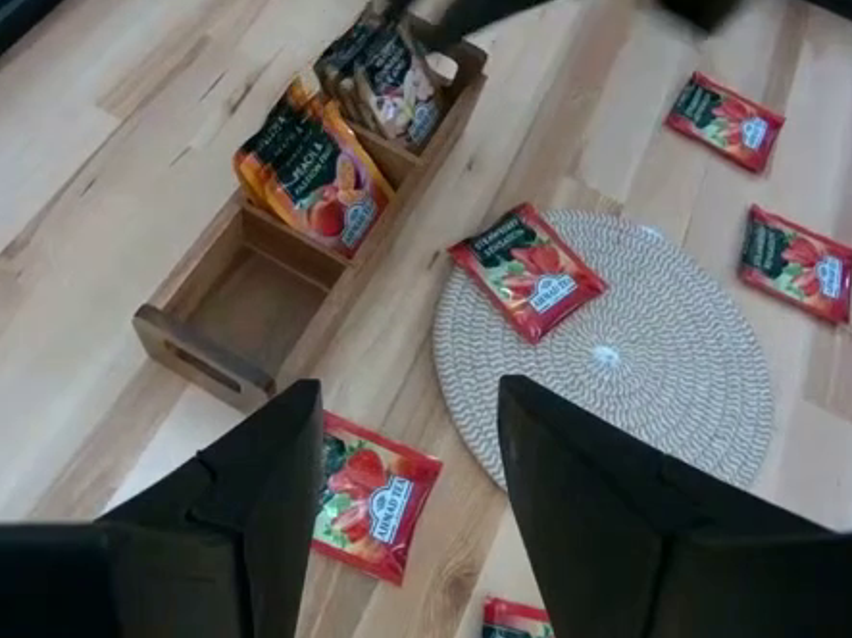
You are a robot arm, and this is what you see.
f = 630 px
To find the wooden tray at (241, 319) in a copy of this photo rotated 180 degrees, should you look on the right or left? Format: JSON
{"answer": "right"}
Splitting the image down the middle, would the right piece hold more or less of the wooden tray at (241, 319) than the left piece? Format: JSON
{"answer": "less"}
